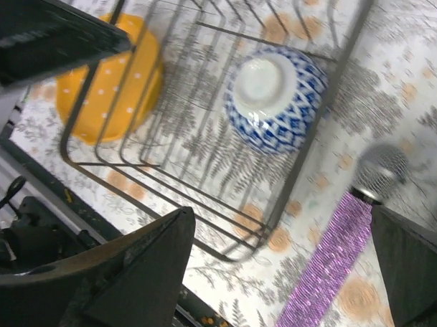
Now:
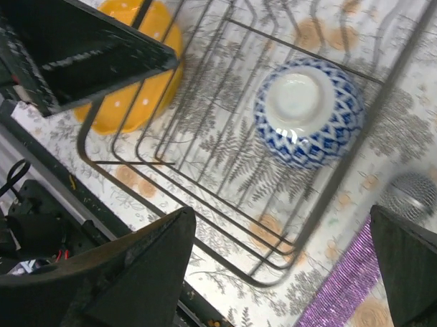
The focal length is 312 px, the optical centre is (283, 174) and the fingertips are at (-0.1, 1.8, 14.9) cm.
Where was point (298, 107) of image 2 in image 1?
[261, 90]
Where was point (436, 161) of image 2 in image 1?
[407, 133]
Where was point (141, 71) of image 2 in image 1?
[91, 54]
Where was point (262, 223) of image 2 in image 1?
[245, 213]
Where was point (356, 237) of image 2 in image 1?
[334, 215]
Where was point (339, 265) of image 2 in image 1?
[319, 245]
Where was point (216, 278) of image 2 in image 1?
[205, 273]
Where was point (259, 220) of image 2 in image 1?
[242, 210]
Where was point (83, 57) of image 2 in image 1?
[26, 38]
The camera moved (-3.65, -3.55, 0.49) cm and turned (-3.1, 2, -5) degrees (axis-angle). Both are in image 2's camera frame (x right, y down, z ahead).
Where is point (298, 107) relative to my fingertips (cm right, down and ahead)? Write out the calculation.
Same point in image 1: (261, 90)
Lens distortion: small
With the camera's turn undone = (261, 90) rotated by (3.1, -2, 5) degrees = (258, 69)
Shift in x = 258 - 298 = -40 px
Pixels from centre = 258 - 283 = -25 px
Depth = (focal length × move right - pixels from centre × move ahead) / shift = (312 × (-3.65) - (-25) × 0.49) / (-40) = (-1138.8 - (-12.25)) / (-40) = -1126.55 / (-40) = 28.2 cm
Right of the camera = (x - centre x) × depth / focal length = (298 - 283) × 28.2 / 312 = 1.4 cm
Down from the camera = (y - centre y) × depth / focal length = (107 - 174) × 28.2 / 312 = -6.1 cm
Offset = (right, down, depth) - fingertips = (1.4, -6.1, 28.2) - (-0.1, 1.8, 14.9) = (1.5, -7.9, 13.3) cm
Between the fingers? no
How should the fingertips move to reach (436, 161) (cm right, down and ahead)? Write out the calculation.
Same point in image 1: (407, 133)
Lens distortion: small
With the camera's turn undone = (407, 133) rotated by (3.1, -2, 5) degrees = (399, 127)
Shift in x = 399 - 436 = -37 px
Pixels from centre = 399 - 283 = 116 px
Depth = (focal length × move right - pixels from centre × move ahead) / shift = (312 × (-3.65) - 116 × 0.49) / (-37) = (-1138.8 - 56.84) / (-37) = -1195.64 / (-37) = 32.3 cm
Right of the camera = (x - centre x) × depth / focal length = (436 - 283) × 32.3 / 312 = 15.8 cm
Down from the camera = (y - centre y) × depth / focal length = (161 - 174) × 32.3 / 312 = -1.3 cm
Offset = (right, down, depth) - fingertips = (15.8, -1.3, 32.3) - (-0.1, 1.8, 14.9) = (15.9, -3.1, 17.4) cm
Between the fingers? no
